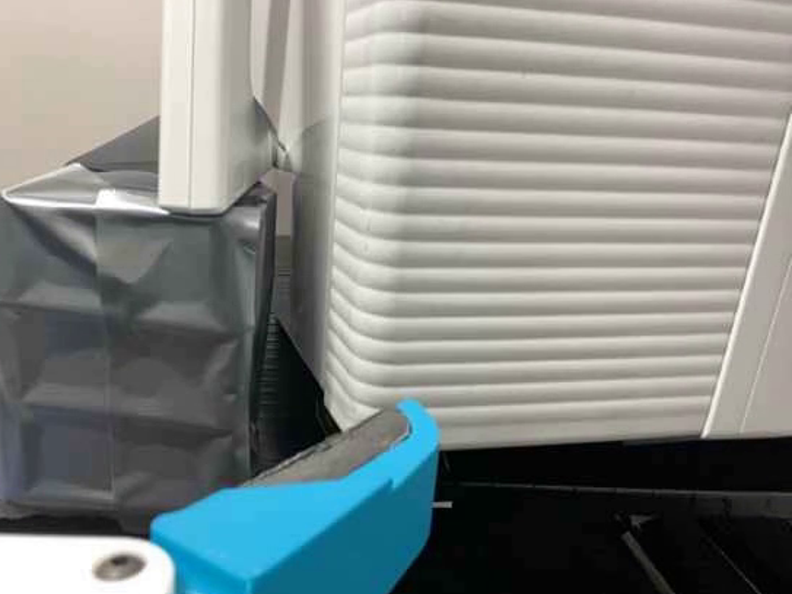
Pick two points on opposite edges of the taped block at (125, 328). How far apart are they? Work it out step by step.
Actual size ≈ 14.6 cm
Edges: (119, 515), (133, 131)
Size in the image = √((133 - 119)² + (515 - 131)²) = 384 px
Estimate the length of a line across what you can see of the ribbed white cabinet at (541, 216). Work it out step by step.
Actual size ≈ 12.6 cm
Edges: (334, 216), (760, 216)
Size in the image = 760 - 334 = 426 px
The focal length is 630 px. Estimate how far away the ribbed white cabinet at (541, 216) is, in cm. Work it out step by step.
Depth = focal length × actual size / size in the image = 630 × 12.6 / 426 = 18.6 cm
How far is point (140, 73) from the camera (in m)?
0.673
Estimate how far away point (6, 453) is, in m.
0.226
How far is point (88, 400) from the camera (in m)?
0.218
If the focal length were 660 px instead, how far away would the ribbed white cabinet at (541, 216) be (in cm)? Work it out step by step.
Depth = focal length × actual size / size in the image = 660 × 12.6 / 426 = 19.5 cm
